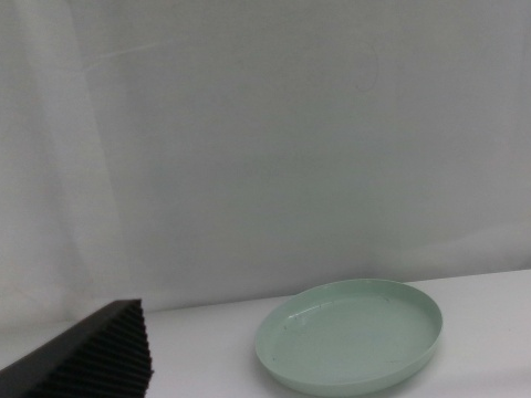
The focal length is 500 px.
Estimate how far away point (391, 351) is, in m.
0.474
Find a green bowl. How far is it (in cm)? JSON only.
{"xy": [349, 337], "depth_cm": 50.7}
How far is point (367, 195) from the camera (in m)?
0.600
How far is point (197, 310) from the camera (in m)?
0.618
